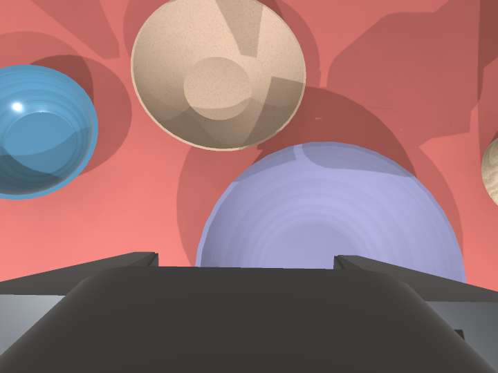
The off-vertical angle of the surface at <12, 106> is 43°.
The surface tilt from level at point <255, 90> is 40°.
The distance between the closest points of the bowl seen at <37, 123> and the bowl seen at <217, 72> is 2.9 cm.
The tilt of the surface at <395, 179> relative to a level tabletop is 63°.
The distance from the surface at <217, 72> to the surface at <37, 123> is 13.7 cm.
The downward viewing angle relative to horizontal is 76°.
